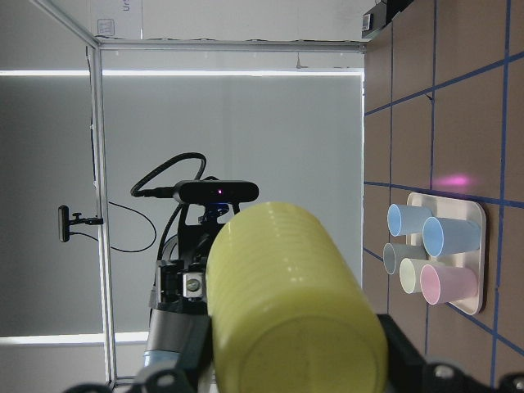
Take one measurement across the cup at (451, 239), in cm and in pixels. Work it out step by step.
Actual size ≈ 6.4 cm
Edge pixels: (451, 219), (451, 253)
Size in pixels = 253 - 219 = 34 px
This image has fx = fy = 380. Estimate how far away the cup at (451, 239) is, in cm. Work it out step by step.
Depth = focal length · actual size / size in pixels = 380 · 6.4 / 34 = 71.5 cm
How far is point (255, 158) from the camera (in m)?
2.136
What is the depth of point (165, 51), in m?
1.322
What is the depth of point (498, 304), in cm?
66.9
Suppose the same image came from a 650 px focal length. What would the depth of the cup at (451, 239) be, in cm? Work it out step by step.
Depth = focal length · actual size / size in pixels = 650 · 6.4 / 34 = 122.4 cm
